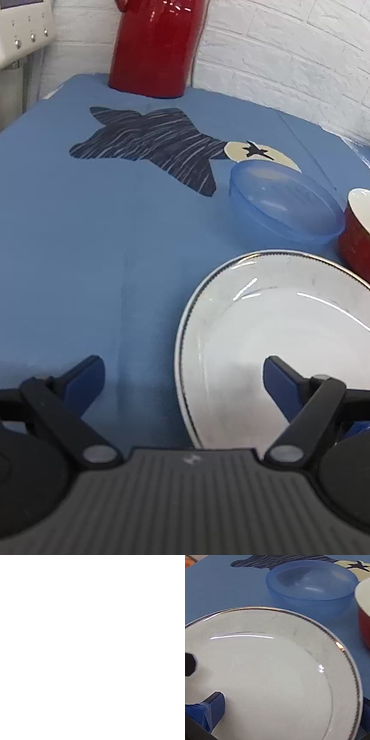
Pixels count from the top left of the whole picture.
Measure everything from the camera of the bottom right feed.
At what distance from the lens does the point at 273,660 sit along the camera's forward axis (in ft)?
0.54

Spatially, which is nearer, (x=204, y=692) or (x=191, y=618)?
(x=204, y=692)

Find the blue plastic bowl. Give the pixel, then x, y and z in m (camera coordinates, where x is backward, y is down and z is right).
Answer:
(310, 587), at (-0.272, -0.080, 0.044)

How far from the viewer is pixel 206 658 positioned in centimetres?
17.0

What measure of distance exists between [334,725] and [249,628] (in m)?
0.10

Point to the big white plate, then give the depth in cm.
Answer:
(262,675), 15.9 cm

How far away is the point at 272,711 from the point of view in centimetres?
14.1

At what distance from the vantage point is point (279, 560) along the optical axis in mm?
369

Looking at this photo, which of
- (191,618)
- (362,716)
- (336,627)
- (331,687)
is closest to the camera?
(362,716)

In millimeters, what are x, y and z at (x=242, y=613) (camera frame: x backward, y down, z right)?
(-179, -29, -30)

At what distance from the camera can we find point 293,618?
168 mm

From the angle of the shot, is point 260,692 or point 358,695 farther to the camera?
point 260,692

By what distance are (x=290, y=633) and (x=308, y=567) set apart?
0.13m

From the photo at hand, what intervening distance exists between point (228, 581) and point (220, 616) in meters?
0.16

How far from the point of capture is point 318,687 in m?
0.14

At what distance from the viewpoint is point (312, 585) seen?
0.27 metres

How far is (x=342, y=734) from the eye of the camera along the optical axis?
0.11 meters

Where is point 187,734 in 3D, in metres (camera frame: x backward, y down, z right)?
(-0.068, 0.032, -0.033)

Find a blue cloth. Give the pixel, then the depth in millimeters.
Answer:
(200, 584), 321 millimeters

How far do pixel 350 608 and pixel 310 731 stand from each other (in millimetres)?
174
